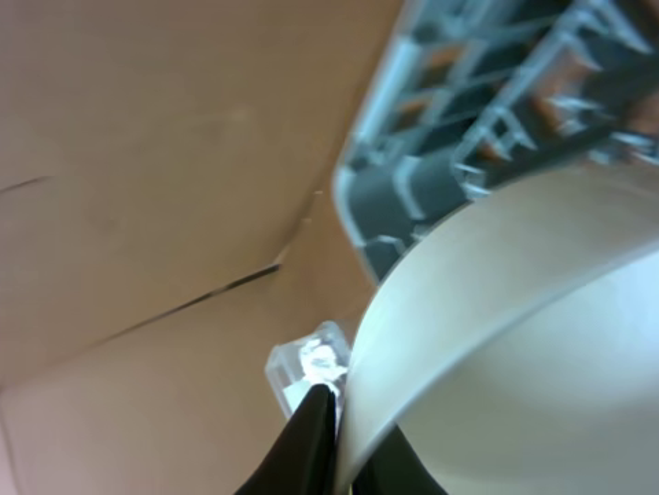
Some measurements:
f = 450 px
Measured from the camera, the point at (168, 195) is 417 millimeters away.
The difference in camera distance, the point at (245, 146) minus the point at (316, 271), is -326 millimeters.
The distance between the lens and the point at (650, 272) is 110 millimeters.
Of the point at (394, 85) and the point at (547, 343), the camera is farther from the point at (394, 85).
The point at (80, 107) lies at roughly 255 millimeters from the camera.
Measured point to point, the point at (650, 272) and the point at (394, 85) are 117 millimeters apart.
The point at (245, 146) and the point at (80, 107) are 153 millimeters apart.
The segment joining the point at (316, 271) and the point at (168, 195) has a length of 338 millimeters.
